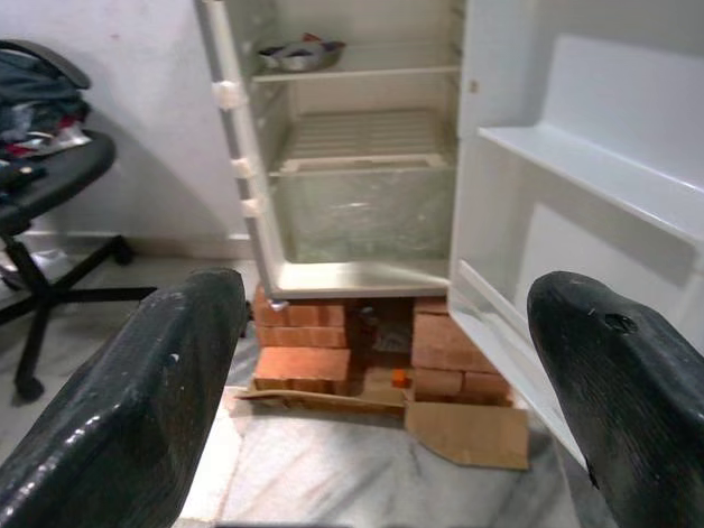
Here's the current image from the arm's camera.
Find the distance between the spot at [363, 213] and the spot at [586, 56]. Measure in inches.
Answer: Approximately 20.0 in
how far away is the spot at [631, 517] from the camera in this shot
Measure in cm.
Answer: Approximately 6.8 cm
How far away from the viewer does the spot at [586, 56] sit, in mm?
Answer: Approximately 488 mm
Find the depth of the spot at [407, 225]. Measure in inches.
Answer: Approximately 36.8 in
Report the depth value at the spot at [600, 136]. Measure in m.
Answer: Approximately 0.491 m
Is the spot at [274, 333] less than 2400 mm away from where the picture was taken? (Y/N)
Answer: Y
